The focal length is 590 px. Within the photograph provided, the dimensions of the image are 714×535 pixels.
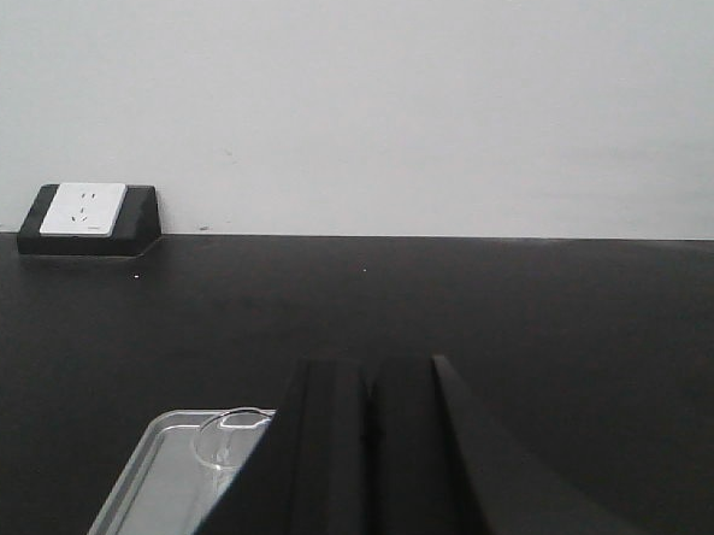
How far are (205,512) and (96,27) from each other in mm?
632

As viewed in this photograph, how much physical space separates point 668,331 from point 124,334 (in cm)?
51.6

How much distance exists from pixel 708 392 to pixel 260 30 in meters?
0.62

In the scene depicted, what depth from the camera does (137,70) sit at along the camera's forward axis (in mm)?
758

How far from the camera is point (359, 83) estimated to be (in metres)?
0.76

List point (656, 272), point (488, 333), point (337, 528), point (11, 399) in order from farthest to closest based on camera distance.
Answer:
point (656, 272)
point (488, 333)
point (11, 399)
point (337, 528)

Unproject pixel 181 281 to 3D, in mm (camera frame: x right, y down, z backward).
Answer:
(-199, 16, -682)

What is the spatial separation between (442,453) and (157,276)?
651 millimetres

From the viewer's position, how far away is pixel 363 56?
74.6cm

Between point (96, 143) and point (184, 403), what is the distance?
475 millimetres

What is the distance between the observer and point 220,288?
66.1 cm

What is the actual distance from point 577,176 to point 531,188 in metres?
0.06

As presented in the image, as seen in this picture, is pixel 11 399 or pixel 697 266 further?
pixel 697 266

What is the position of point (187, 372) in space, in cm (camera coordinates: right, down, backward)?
(-14.1, 8.7, -50.3)

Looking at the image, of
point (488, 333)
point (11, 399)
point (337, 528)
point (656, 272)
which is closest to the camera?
point (337, 528)

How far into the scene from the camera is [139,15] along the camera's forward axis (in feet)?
2.41

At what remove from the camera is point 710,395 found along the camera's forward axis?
0.48 m

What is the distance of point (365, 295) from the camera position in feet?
2.12

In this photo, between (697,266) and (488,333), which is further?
(697,266)

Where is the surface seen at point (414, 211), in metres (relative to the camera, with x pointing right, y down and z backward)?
(0.079, -0.077, -0.819)

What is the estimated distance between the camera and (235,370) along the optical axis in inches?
19.97

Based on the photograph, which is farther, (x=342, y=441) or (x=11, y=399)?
(x=11, y=399)

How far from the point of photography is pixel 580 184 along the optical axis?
801mm
